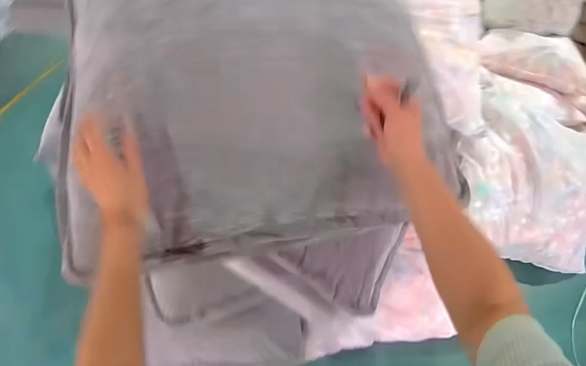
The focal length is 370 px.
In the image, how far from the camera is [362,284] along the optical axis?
34.55 inches

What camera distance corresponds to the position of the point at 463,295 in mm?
349

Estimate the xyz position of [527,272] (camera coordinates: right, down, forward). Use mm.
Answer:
(1173, 440, 1516)

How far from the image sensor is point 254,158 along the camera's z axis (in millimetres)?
510

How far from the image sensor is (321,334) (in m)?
1.391

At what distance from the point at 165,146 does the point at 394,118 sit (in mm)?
303

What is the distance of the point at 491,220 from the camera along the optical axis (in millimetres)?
1351

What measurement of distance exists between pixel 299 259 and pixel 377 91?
0.534 m

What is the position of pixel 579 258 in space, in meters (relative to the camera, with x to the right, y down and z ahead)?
(1.423, 0.357, 1.373)

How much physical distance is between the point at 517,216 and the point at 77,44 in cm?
160.6

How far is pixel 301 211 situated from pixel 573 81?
1896 mm

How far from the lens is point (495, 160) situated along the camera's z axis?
133.7cm

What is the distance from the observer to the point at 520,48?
1567mm

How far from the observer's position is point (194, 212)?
52.9 centimetres

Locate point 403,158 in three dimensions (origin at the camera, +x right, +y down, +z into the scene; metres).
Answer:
(0.129, -0.029, 0.414)

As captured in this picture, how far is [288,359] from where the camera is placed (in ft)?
3.871
